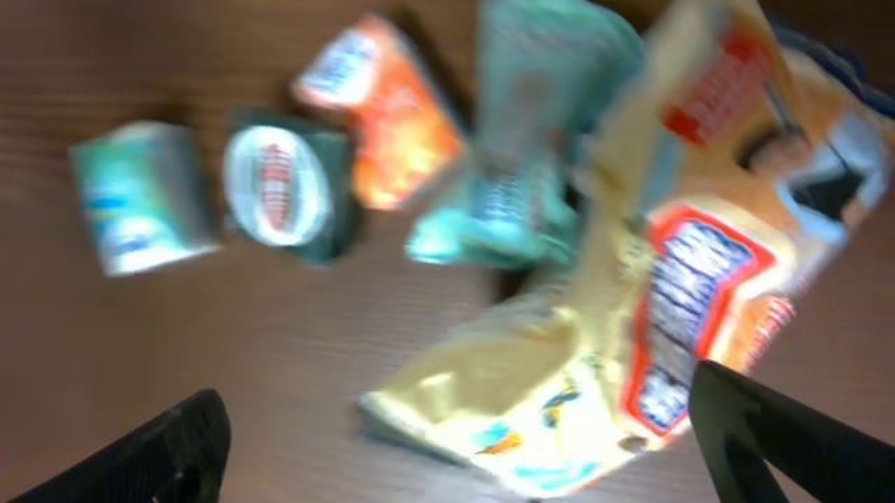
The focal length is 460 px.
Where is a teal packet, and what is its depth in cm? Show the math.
Position in the image: (144, 200)
Opposite edges: (126, 126), (161, 264)
Size in pixels = √((161 - 126)² + (264 - 126)²) = 142 px
Actual size ≈ 7.6 cm
Distance from the camera = focal length × actual size / size in pixels = 460 × 7.6 / 142 = 24.6 cm
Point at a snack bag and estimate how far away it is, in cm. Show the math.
Position in the image: (365, 78)
Opposite edges: (334, 41), (424, 186)
Size in pixels = √((424 - 334)² + (186 - 41)²) = 171 px
Actual size ≈ 8.0 cm
Distance from the camera = focal length × actual size / size in pixels = 460 × 8.0 / 171 = 21.5 cm
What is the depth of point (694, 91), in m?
0.131
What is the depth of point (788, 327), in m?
0.191
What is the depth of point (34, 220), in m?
0.303
